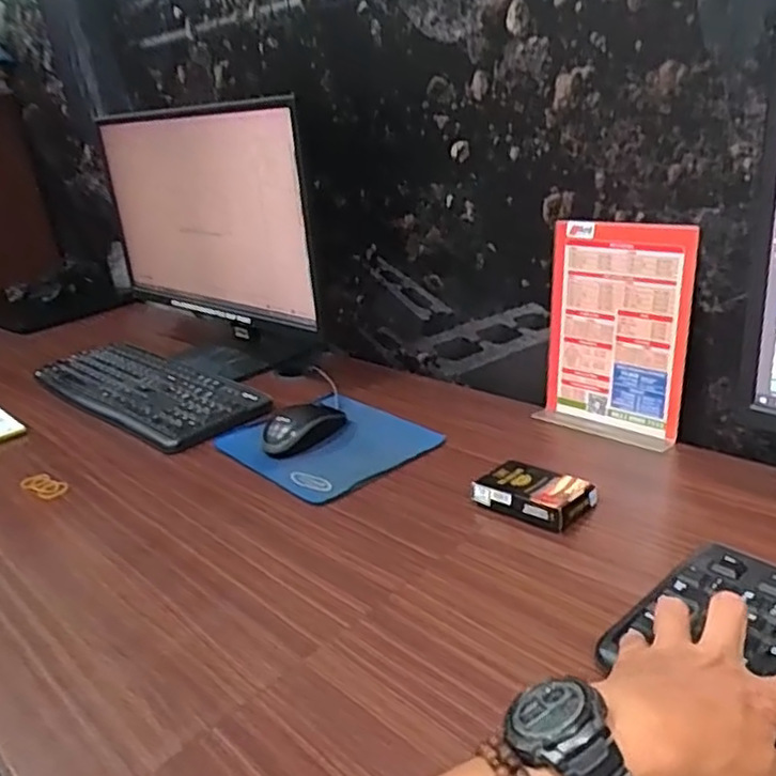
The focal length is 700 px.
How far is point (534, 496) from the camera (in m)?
0.606
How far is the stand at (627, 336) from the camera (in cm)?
71.9
